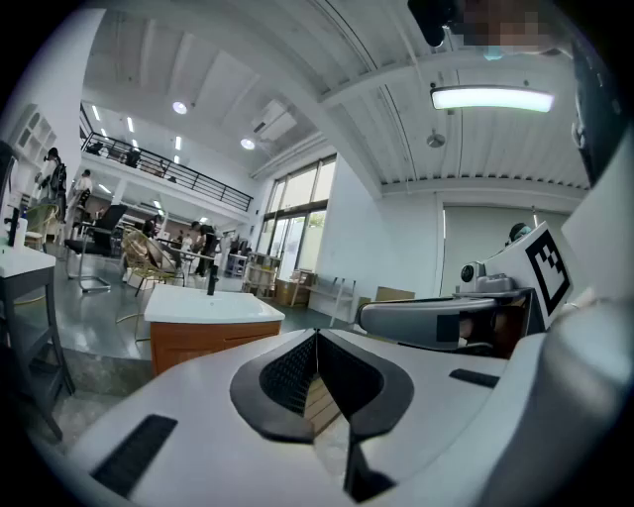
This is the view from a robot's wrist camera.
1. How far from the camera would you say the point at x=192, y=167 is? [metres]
Depth: 4.10 meters.
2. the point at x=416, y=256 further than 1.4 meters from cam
yes
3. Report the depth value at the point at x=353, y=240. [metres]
2.73 meters from the camera.
